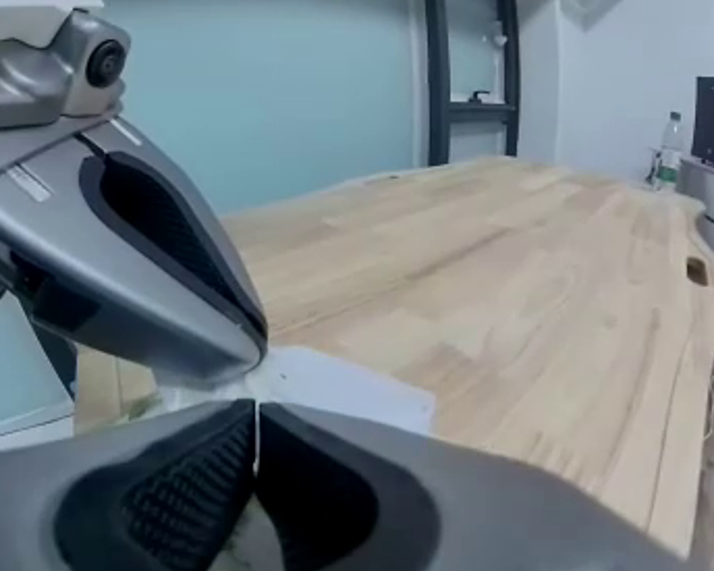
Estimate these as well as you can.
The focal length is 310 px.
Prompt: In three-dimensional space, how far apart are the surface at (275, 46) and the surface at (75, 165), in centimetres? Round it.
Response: 107 centimetres

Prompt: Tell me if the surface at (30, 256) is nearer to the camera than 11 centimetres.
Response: Yes

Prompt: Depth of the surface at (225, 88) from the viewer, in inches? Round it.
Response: 31 inches

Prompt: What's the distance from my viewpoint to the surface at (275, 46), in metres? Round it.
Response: 0.84 metres

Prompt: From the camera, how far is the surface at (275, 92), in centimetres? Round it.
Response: 91 centimetres

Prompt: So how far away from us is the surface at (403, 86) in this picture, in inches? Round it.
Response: 51 inches

